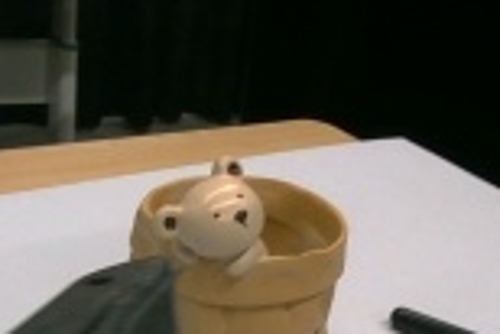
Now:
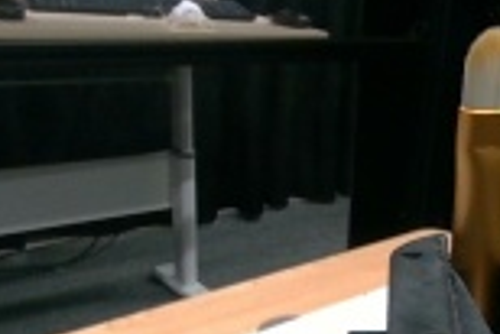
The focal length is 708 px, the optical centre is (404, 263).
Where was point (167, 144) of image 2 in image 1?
[46, 33]
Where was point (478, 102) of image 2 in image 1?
moved
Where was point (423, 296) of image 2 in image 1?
on the gripper
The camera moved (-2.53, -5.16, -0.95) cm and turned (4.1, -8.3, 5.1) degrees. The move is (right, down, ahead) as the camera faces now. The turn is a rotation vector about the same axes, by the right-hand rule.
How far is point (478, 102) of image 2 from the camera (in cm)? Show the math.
Match in image 1: it moved, so can't triangulate
Depth ≈ 9.8 cm
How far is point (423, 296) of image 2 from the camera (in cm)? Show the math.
Match in image 1: it moves with the camera, so can't triangulate
Depth ≈ 9.2 cm
